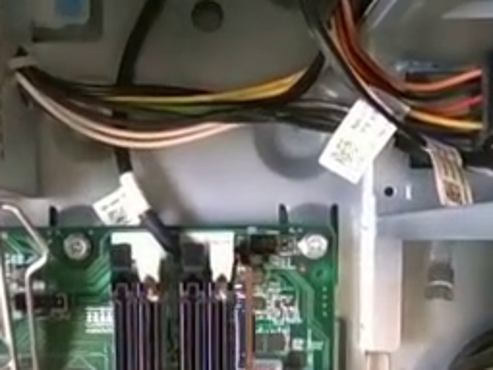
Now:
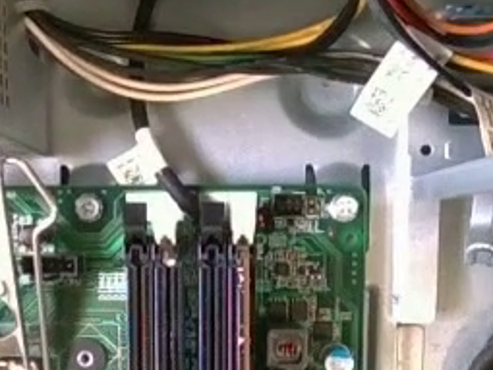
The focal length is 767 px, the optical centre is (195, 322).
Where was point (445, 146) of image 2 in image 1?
[407, 188]
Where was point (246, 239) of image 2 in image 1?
[224, 276]
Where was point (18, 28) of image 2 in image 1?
[10, 82]
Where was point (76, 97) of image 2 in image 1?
[63, 141]
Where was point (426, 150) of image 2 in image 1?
[389, 191]
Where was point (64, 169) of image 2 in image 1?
[53, 210]
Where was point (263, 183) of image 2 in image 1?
[239, 222]
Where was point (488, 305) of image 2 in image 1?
[448, 333]
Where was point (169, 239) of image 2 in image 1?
[152, 277]
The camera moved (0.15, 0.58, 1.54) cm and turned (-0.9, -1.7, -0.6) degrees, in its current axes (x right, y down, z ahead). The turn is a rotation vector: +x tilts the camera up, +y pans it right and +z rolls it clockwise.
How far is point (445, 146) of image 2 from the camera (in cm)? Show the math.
Same point in image 1: (407, 188)
Lens distortion: small
Corrected for the turn = (407, 188) rotated by (0.9, 1.7, 0.6) degrees = (434, 177)
Parallax in y = 177 - 146 = 31 px
Pixels from centre = 177 - 322 = -145 px
Depth = (focal length * move down - pixels from centre * move ahead) / parallax = (767 * 0.58 - (-145) * 1.54) / 31 = (444.86 - (-223.3)) / 31 = 668.16 / 31 = 21.6 cm
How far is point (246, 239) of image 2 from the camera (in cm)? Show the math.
Same point in image 1: (224, 276)
Lens distortion: small
Corrected for the turn = (224, 276) rotated by (0.9, 1.7, 0.6) degrees = (247, 264)
Parallax in y = 264 - 239 = 25 px
Pixels from centre = 264 - 322 = -58 px
Depth = (focal length * move down - pixels from centre * move ahead) / parallax = (767 * 0.58 - (-58) * 1.54) / 25 = (444.86 - (-89.32)) / 25 = 534.18 / 25 = 21.4 cm
